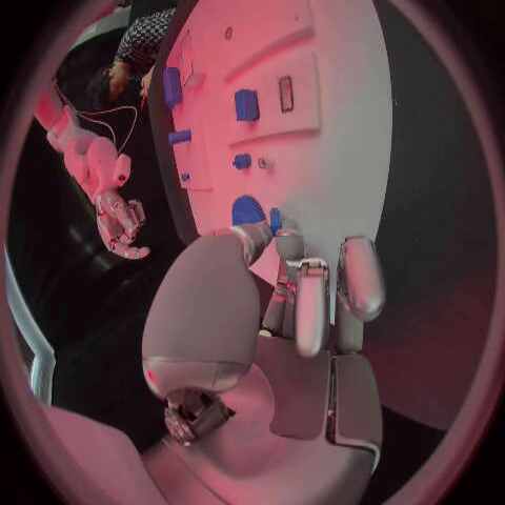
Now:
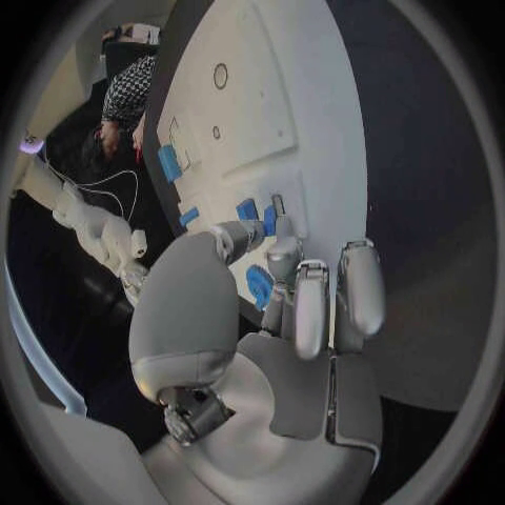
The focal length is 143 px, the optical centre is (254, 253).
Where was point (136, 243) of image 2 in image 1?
[119, 168]
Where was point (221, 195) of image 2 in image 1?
[220, 104]
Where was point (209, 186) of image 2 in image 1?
[209, 100]
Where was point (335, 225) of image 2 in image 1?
[354, 113]
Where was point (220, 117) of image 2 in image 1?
[236, 20]
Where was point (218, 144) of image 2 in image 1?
[228, 46]
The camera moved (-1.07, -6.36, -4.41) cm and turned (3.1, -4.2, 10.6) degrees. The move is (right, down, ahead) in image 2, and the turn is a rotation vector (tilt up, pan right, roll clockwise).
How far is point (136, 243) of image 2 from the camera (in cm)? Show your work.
Same point in image 1: (119, 168)
Lens distortion: too large to triangulate
Depth ≈ 27.6 cm
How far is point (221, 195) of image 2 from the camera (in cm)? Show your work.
Same point in image 1: (220, 104)
Lens distortion: too large to triangulate
Depth ≈ 19.0 cm
